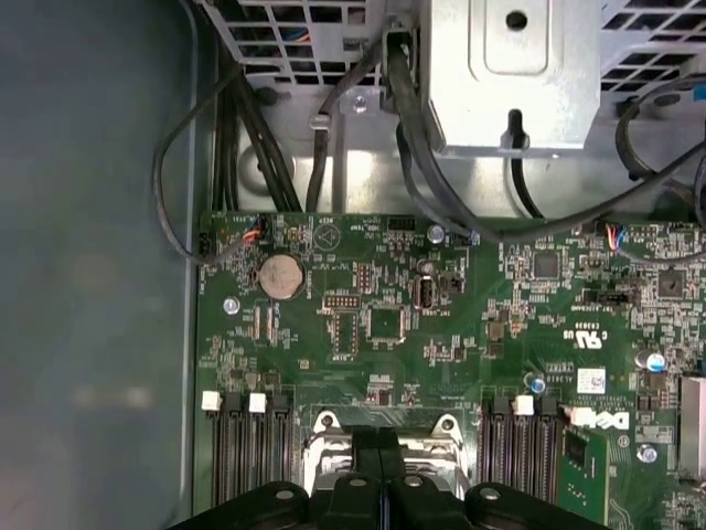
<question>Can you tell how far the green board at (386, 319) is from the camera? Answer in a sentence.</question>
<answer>Along the camera's viewing axis, the green board at (386, 319) is 20 cm out.</answer>
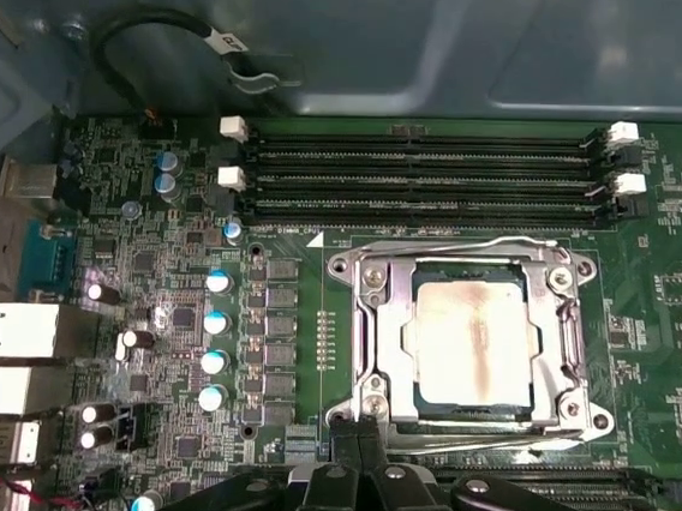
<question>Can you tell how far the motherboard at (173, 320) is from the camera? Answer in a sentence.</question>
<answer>Along the camera's viewing axis, the motherboard at (173, 320) is 17 cm out.</answer>
